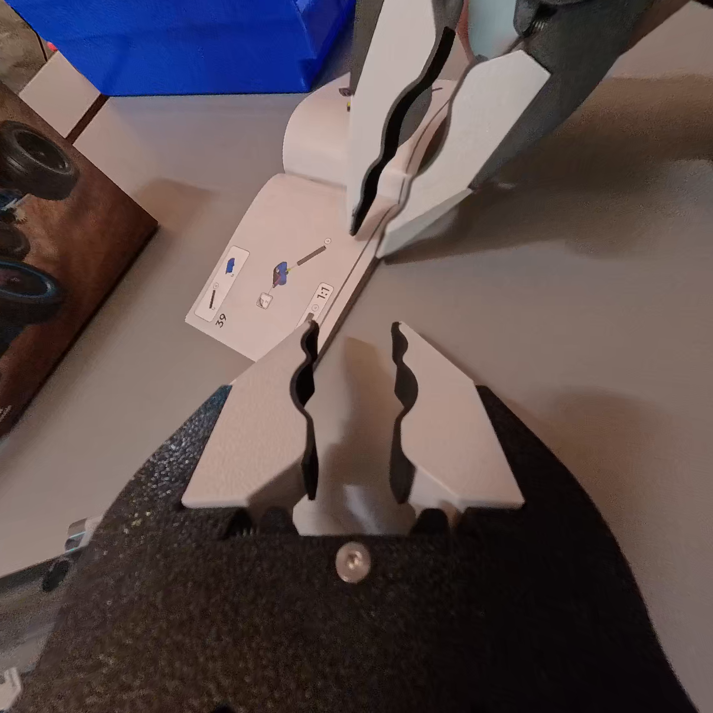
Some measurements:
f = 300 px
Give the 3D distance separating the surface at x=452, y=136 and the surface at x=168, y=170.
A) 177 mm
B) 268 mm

B) 268 mm

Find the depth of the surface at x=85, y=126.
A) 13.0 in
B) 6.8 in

A) 13.0 in

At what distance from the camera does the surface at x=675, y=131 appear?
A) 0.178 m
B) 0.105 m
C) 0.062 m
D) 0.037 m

A) 0.178 m

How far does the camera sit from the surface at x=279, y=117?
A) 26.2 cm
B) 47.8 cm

A) 26.2 cm

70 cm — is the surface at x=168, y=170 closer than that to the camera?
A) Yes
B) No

A) Yes

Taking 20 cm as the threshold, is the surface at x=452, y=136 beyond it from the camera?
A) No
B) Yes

A) No

